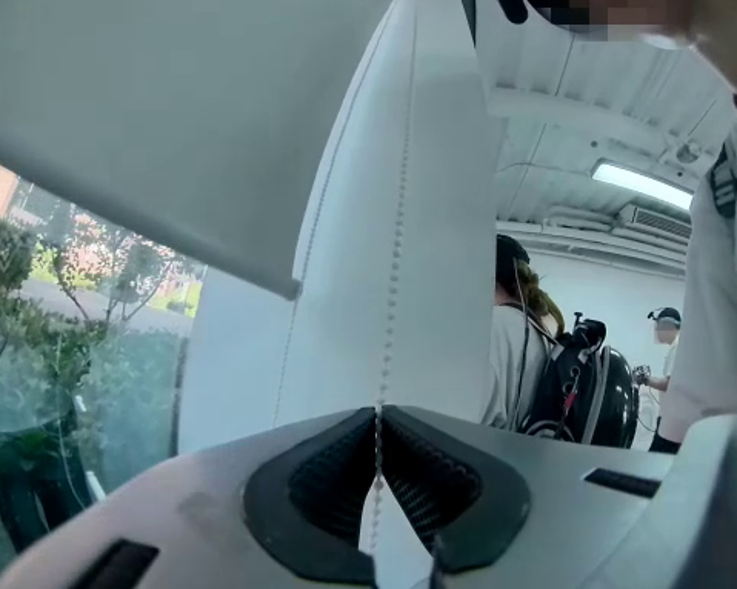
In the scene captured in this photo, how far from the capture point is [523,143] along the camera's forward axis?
4.626 ft

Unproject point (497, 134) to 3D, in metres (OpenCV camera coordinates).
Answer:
(0.976, -1.215, 1.415)

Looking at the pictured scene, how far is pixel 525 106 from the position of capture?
3.395 feet

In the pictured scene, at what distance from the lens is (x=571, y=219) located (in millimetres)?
1890

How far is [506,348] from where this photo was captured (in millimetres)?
479

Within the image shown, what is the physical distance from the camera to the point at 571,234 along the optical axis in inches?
72.08

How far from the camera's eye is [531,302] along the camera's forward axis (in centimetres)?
56.1

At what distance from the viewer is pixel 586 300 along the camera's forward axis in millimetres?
2053

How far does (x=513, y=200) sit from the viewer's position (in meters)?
2.092

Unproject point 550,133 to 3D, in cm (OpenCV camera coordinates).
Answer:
(132.6, -118.6, 122.7)

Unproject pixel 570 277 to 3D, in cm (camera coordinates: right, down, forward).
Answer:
(230.1, -19.4, 215.4)

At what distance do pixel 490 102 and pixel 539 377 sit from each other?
5.105 feet

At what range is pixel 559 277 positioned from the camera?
7.177 feet
